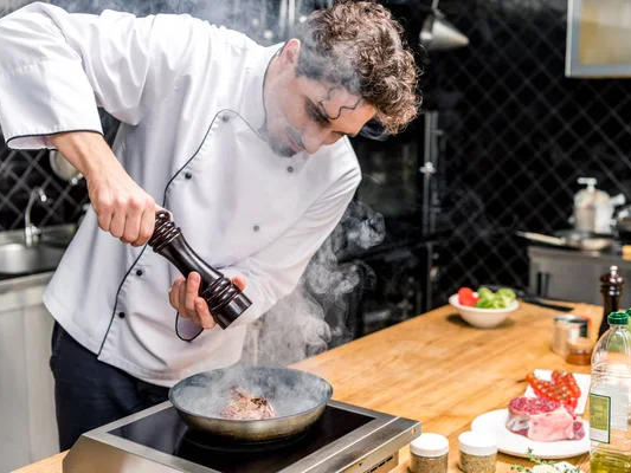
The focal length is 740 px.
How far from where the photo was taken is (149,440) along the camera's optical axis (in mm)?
1291

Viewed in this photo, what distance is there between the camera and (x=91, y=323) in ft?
6.11

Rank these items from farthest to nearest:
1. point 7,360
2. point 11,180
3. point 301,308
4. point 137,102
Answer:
1. point 11,180
2. point 7,360
3. point 301,308
4. point 137,102

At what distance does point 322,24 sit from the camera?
1.64 m

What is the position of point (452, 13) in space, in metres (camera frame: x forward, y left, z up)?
(5.03, -0.94, 1.52)

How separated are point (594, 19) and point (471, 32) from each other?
1.11 meters

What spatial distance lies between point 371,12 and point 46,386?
6.88 feet

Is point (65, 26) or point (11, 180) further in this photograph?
point (11, 180)

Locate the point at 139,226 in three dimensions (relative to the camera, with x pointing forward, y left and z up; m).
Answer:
(1.27, 0.30, 0.02)

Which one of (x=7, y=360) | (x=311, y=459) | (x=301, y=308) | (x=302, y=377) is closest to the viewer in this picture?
(x=311, y=459)

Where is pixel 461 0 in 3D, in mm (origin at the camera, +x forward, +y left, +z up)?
(4977, -982, 1593)

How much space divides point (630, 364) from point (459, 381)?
1.94 feet

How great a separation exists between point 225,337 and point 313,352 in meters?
0.43

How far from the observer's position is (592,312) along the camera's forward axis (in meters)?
2.70

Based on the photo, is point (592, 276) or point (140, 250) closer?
point (140, 250)

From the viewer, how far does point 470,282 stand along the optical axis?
16.5ft

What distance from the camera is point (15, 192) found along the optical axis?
348cm

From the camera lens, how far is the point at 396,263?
430cm

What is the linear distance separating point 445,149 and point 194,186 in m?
3.62

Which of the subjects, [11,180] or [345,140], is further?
[11,180]

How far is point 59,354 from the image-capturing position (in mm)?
1902

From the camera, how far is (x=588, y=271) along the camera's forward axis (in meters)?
3.93

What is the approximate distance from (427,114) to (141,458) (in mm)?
3835
